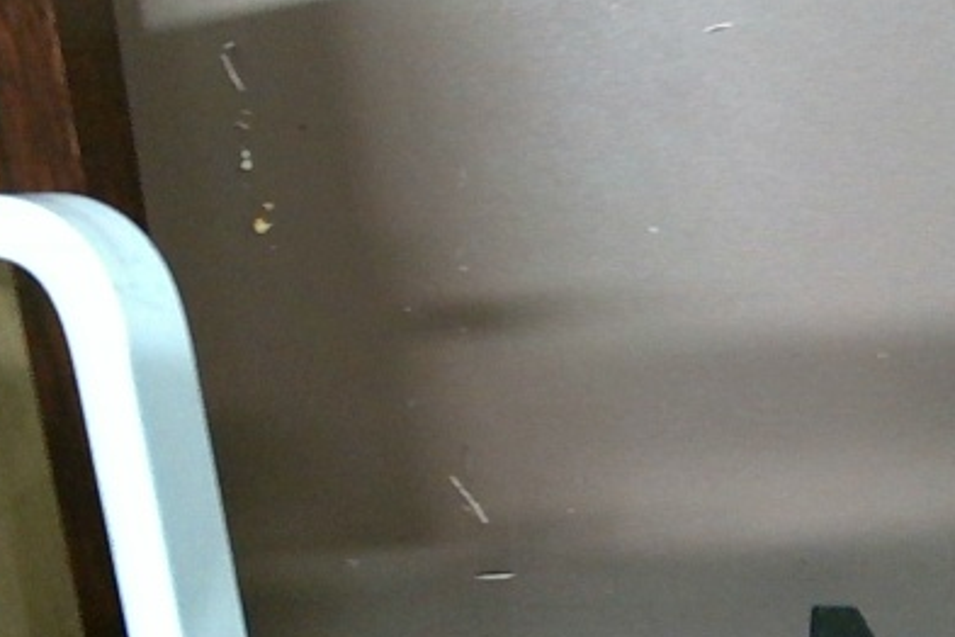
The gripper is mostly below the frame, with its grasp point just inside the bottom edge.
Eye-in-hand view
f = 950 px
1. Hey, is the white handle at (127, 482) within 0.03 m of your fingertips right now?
No
